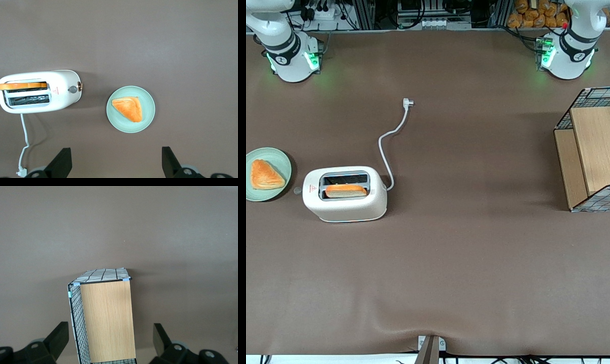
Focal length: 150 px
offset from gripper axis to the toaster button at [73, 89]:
left: 171 mm, up: 21 mm
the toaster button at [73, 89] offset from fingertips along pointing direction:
350 mm
